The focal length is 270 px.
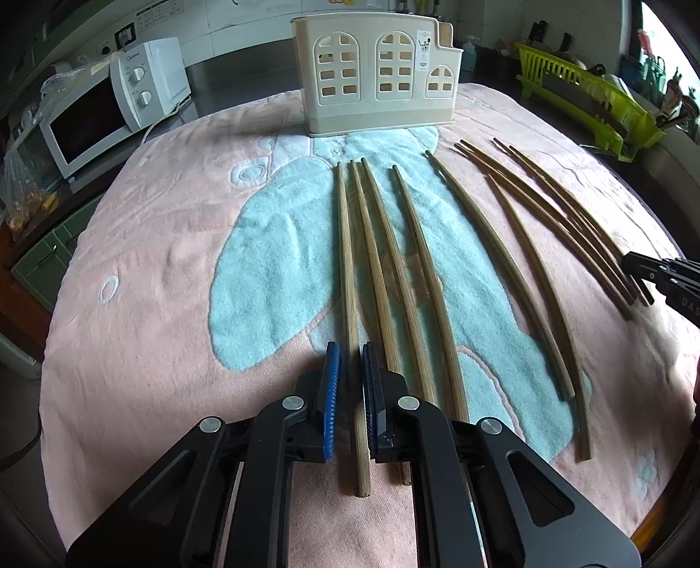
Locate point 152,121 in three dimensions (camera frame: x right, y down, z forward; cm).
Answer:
(-51.5, -41.4, 45.4)

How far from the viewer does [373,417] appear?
0.229 ft

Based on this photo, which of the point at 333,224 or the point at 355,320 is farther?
the point at 333,224

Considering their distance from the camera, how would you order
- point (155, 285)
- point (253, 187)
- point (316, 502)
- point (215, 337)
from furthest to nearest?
point (253, 187), point (155, 285), point (215, 337), point (316, 502)

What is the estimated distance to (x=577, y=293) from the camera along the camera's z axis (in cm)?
14.2

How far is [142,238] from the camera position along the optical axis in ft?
0.607

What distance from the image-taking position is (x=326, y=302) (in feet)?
0.482

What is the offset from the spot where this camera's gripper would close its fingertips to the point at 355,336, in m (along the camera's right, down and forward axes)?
(0.002, -0.008, 0.003)

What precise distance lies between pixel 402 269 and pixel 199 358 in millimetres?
125

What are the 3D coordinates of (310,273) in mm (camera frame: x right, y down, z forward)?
(-25, -5, 158)

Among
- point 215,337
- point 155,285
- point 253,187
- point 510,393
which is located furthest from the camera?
point 253,187

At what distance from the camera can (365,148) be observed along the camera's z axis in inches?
9.56

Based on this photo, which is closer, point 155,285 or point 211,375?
point 211,375

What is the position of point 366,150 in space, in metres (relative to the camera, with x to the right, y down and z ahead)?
(0.014, -0.128, 0.240)

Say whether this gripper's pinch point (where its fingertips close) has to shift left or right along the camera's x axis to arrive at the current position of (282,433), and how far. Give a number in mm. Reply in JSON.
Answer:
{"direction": "left", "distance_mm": 18}

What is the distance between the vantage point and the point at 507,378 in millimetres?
117

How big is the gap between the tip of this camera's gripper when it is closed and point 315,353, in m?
0.018

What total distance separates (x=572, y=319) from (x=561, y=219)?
10.1 centimetres

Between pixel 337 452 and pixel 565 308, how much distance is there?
0.162 metres

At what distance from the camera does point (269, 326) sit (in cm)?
13.8

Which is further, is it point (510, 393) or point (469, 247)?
point (469, 247)

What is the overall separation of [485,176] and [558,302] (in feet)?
0.455

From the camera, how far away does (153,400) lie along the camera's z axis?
0.360 ft

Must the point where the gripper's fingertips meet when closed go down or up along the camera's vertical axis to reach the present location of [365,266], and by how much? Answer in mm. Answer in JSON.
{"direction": "up", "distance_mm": 44}

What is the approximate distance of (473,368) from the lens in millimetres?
123

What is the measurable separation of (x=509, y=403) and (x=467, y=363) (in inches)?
1.28

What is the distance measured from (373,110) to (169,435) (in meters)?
0.334
